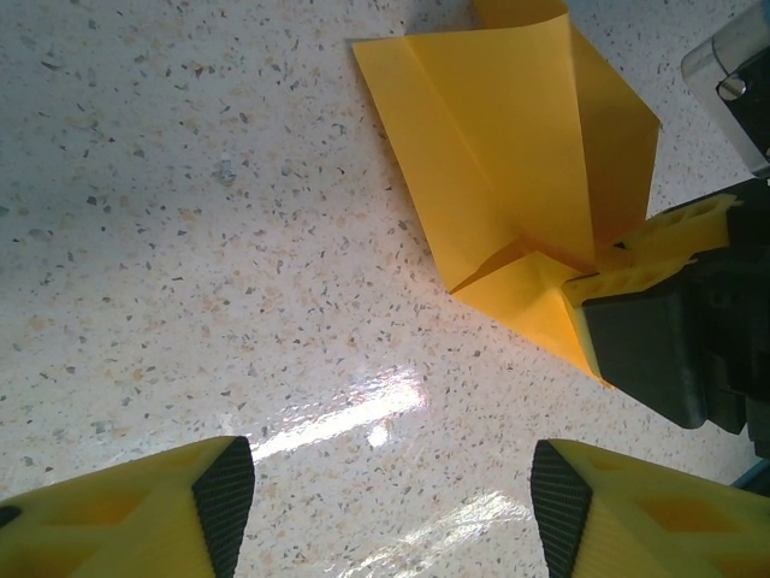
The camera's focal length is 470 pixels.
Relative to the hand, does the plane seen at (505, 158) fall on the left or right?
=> Right.
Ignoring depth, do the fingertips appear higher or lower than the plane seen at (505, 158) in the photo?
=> The fingertips are lower in the photo.
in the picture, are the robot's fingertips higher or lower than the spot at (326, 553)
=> In the picture, the robot's fingertips appear higher than the spot at (326, 553).
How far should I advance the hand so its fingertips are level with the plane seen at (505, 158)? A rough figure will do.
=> Roughly 12 cm ahead of the tips.
